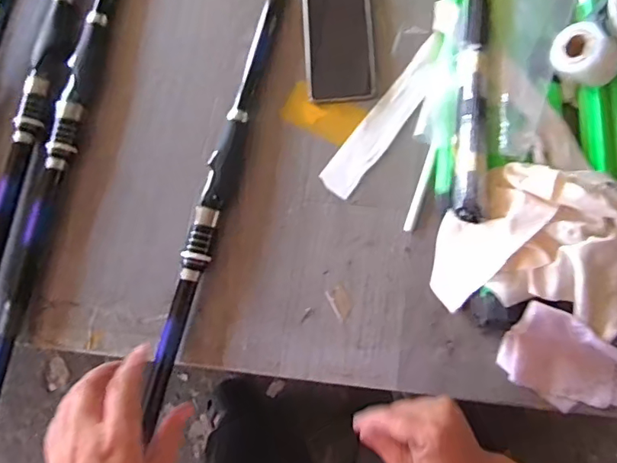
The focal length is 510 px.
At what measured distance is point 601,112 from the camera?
48.8 cm

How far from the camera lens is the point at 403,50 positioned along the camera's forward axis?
57.0cm

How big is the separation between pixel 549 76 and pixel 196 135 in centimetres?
39.7

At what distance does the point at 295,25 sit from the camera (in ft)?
1.938

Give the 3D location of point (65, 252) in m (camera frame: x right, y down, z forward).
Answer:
(-0.256, 0.020, 0.604)

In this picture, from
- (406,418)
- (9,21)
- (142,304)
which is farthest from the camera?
(9,21)

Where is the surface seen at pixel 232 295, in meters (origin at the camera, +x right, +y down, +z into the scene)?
(-0.074, 0.065, 0.559)

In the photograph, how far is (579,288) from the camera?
445mm

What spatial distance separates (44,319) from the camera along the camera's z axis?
0.590 meters

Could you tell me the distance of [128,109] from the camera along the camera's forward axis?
24.25 inches

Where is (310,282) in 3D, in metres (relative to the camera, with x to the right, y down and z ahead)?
(0.005, 0.052, 0.547)

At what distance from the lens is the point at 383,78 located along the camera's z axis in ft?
1.861

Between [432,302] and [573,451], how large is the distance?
3.049 feet

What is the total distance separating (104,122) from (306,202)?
0.251m

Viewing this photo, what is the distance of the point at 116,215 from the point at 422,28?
0.403 m

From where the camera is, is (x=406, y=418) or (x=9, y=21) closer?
(x=406, y=418)

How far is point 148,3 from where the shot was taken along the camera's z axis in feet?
2.089

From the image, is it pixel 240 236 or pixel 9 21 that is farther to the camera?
pixel 9 21

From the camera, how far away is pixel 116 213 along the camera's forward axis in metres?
0.598

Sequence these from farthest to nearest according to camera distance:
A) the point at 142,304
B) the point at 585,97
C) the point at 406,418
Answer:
the point at 142,304
the point at 585,97
the point at 406,418

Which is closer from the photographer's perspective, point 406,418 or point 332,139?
point 406,418

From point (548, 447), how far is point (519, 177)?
0.977 m

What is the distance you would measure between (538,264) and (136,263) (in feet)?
1.361
